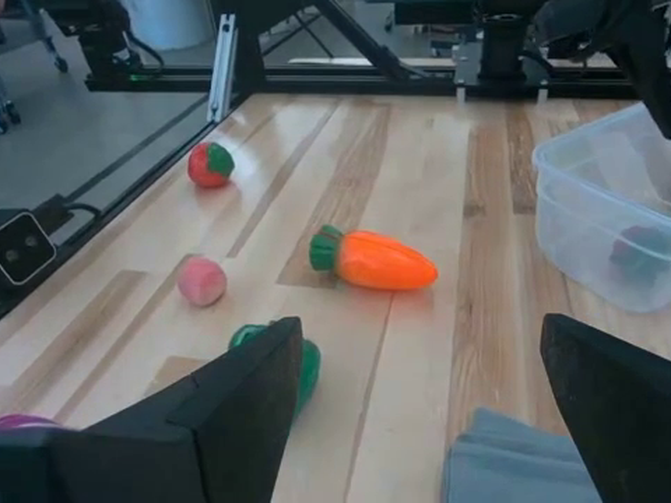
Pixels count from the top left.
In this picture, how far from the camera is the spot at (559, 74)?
Approx. 59.7cm
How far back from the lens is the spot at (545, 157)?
Approx. 28.9cm
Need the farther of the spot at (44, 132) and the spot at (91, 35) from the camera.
The spot at (44, 132)
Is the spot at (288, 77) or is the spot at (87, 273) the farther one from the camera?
The spot at (288, 77)
